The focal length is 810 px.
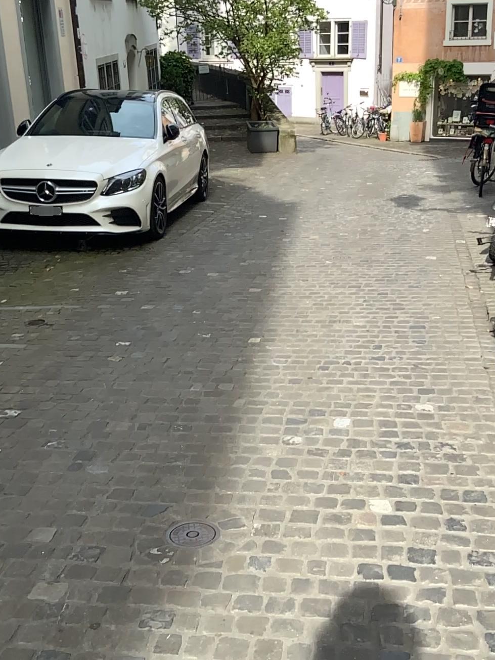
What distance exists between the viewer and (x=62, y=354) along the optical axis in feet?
15.2

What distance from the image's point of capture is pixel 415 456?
10.9ft

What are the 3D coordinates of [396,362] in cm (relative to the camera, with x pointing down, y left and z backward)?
(17, -81, -433)

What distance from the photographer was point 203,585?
2536 millimetres

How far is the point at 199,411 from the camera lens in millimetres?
3820

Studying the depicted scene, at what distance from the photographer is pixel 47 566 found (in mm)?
2656

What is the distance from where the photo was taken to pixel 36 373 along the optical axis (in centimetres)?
438

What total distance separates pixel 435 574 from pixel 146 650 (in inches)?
36.0

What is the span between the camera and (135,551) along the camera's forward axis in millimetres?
2729

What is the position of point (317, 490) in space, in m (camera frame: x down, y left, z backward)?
(0.61, -0.27, -3.08)

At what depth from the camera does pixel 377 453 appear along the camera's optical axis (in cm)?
335

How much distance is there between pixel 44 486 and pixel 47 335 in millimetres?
1935

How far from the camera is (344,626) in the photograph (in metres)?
2.32

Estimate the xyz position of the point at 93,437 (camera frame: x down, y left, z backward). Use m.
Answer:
(0.47, 0.68, -3.59)
